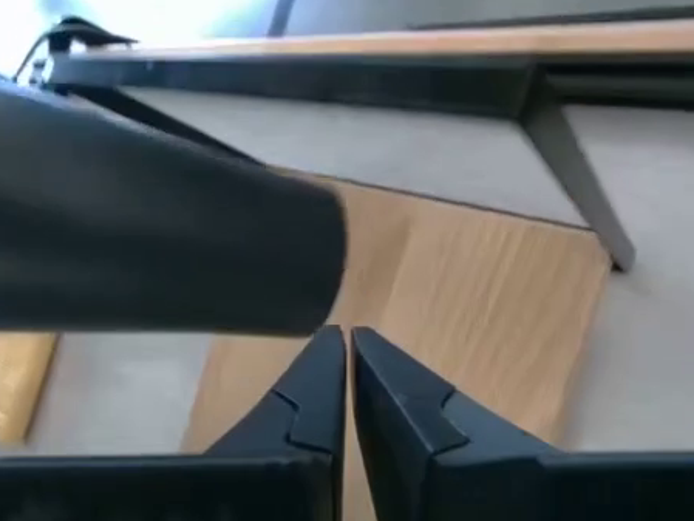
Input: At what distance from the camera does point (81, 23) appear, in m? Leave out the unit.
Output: 0.569
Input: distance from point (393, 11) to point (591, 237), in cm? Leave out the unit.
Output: 118.3
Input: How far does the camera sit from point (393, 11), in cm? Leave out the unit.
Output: 122.6
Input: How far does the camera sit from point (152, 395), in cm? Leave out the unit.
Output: 40.5
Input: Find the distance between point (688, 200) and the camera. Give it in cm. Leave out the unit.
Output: 23.1
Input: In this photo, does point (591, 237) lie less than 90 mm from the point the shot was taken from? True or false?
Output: false
